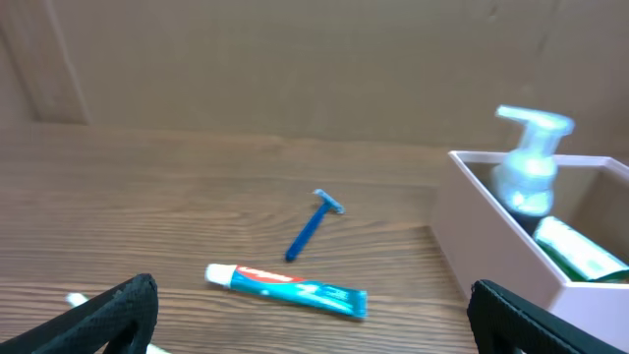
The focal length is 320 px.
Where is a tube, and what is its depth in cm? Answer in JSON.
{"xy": [326, 296], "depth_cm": 27.8}
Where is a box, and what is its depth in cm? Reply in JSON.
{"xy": [492, 252], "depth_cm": 26.1}
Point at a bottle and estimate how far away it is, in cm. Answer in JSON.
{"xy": [523, 176], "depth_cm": 27.0}
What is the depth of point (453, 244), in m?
0.329
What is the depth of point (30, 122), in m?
0.604
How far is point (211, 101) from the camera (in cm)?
58.1
